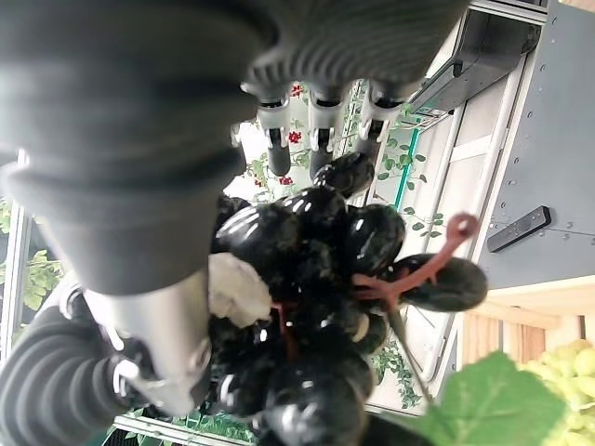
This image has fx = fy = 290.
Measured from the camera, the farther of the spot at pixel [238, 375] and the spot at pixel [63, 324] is the spot at pixel [63, 324].
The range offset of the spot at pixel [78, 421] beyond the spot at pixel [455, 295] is 21 mm.
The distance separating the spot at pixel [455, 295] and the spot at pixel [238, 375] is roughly 88 mm.
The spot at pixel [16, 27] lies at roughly 39 mm from the camera.
